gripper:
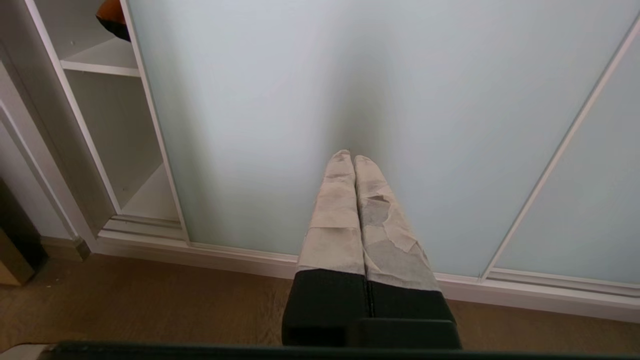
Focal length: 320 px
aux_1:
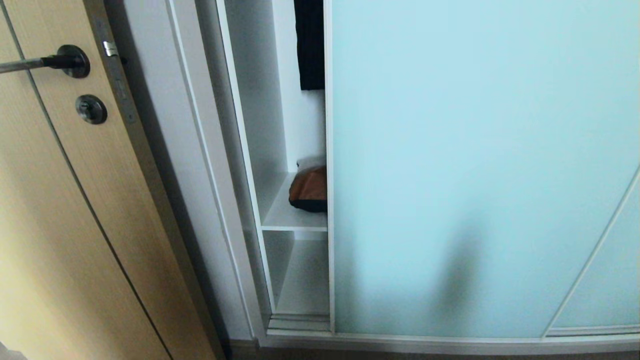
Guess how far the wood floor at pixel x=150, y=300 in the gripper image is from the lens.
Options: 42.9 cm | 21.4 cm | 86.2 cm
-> 86.2 cm
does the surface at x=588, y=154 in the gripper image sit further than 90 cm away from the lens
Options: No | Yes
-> No
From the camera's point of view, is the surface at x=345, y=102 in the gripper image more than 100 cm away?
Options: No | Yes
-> No
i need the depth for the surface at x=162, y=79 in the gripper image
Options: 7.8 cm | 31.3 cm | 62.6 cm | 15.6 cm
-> 62.6 cm
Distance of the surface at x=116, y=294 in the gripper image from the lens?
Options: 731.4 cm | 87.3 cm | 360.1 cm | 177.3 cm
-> 87.3 cm
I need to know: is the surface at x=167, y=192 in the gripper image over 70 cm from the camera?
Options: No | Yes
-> Yes
